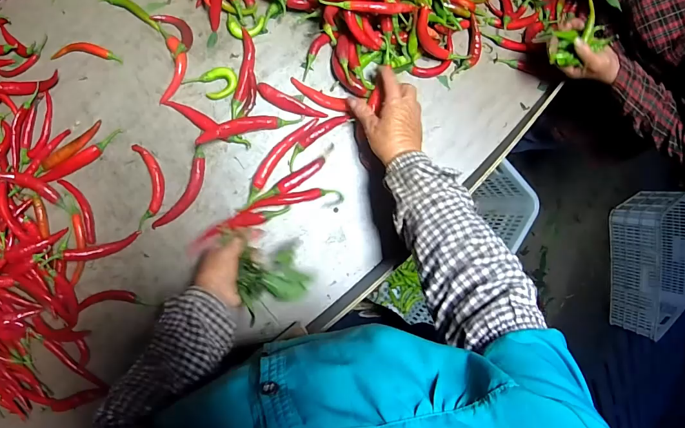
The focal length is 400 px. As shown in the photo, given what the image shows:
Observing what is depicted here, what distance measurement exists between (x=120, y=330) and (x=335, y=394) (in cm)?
42.8

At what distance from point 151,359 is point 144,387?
0.04m

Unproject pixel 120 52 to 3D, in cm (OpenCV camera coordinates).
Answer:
(-33.6, -25.0, 50.5)

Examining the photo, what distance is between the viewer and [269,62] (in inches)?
21.47

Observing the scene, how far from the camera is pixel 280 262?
55.5 centimetres

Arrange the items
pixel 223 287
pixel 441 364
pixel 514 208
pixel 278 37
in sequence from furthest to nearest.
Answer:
pixel 514 208, pixel 278 37, pixel 223 287, pixel 441 364

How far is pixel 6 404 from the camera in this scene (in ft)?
1.51

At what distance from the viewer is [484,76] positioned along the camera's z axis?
1.968 ft

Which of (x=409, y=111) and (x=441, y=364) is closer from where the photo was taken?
(x=441, y=364)

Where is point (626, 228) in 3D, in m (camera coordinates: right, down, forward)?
(1.303, 0.090, 1.460)

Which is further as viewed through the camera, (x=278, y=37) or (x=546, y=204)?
(x=546, y=204)

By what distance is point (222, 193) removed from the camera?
21.59 inches

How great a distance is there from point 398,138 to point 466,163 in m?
0.18

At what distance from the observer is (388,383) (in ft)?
0.85

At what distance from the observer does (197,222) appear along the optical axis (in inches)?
21.39

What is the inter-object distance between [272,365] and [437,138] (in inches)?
16.85

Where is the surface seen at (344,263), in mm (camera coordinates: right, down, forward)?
(4, 73, 583)

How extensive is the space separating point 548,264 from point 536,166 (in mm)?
412

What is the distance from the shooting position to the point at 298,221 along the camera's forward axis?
22.18 inches

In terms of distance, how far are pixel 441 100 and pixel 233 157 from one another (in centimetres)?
33.2

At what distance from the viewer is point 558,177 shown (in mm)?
1584

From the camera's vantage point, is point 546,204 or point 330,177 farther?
point 546,204

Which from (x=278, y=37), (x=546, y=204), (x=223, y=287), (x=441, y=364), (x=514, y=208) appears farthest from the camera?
(x=546, y=204)
